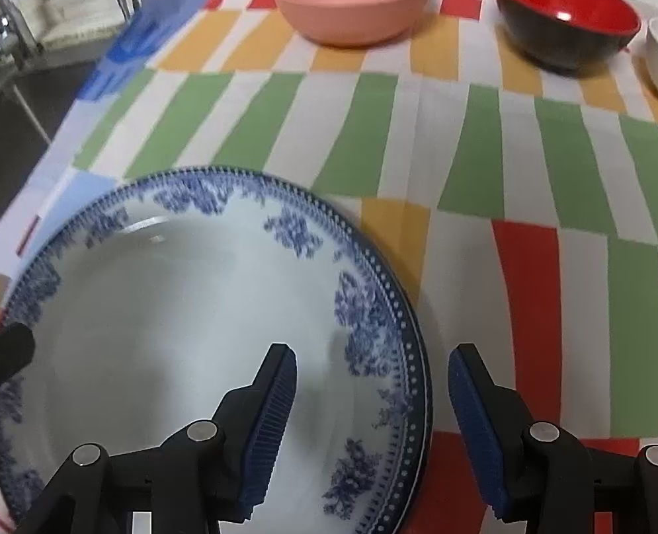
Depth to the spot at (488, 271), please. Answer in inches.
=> 6.9 in
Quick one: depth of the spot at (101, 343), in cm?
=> 16.8 cm
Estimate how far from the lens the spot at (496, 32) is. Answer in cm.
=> 27.1 cm
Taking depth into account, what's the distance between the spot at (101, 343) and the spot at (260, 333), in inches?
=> 3.1 in
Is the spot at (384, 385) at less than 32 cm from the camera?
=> yes
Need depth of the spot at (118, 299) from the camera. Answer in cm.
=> 17.7 cm
